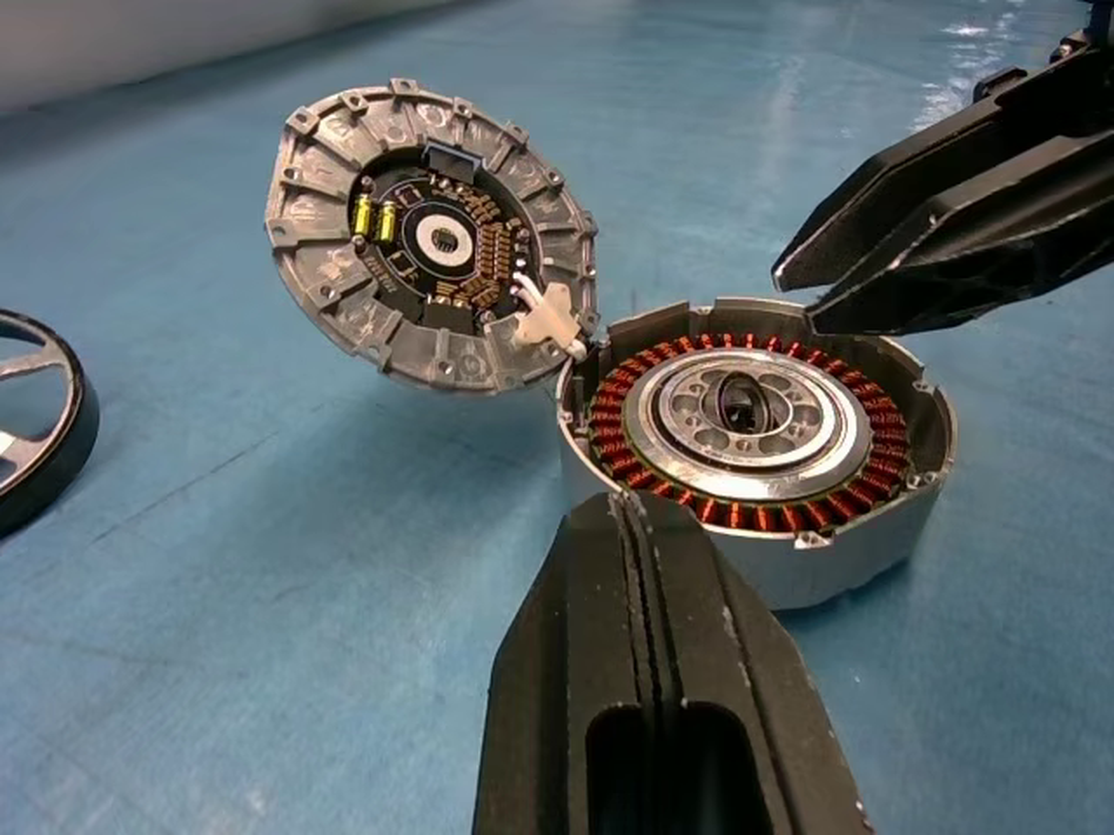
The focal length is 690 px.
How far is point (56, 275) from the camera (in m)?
0.294
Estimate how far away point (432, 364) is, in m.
0.163
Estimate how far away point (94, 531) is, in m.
0.186
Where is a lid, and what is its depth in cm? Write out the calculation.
Position in the image: (430, 242)
Edge pixels: (274, 180), (593, 300)
Size in the image = √((593 - 274)² + (300 - 180)²) = 341 px
Actual size ≈ 8.8 cm
Depth = focal length · actual size / size in the image = 690 · 8.8 / 341 = 17.8 cm
